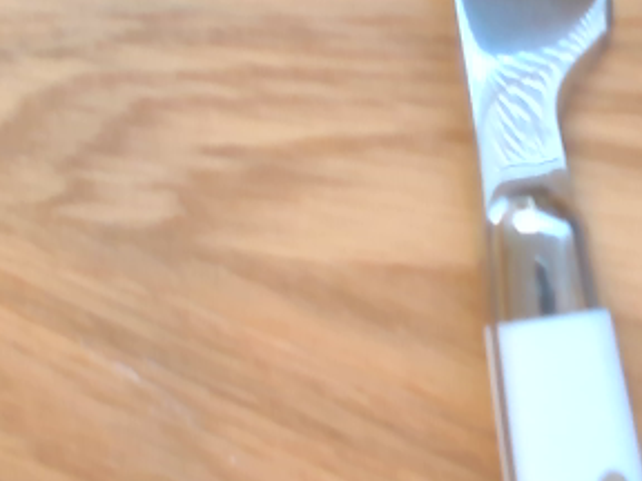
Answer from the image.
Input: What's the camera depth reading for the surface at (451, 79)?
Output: Depth: 16.4 centimeters.
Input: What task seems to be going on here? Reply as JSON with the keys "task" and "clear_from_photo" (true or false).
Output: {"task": "possibly approaching or inspecting a knife", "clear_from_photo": false}
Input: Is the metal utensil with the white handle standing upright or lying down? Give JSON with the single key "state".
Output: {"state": "lying down"}
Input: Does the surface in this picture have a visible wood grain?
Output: Yes, it does
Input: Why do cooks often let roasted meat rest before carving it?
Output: So it keeps more juice
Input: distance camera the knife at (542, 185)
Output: Its depth is about 16.2 centimeters.
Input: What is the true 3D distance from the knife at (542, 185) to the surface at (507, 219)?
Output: About 0.6 centimeters, straight-line.
